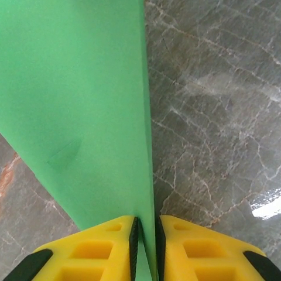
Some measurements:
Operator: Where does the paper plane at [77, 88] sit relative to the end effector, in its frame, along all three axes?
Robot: Left: 2.8 centimeters; up: 5.1 centimeters; forward: 2.0 centimeters
